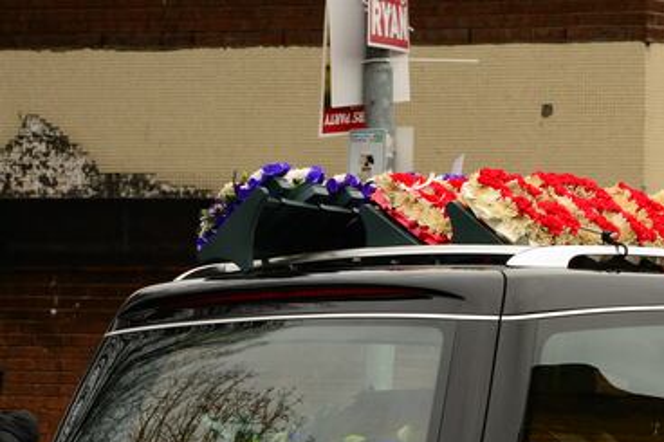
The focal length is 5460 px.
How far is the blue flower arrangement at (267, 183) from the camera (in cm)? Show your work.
Endpoints: (197, 228), (326, 171)
Physical size ≈ 36.4 cm
Apparent size = √((326 − 197)² + (228 − 171)²) = 141 px
Distance = focal length × physical size ÷ apparent size = 5460 × 36.4 ÷ 141 = 1409.5 cm
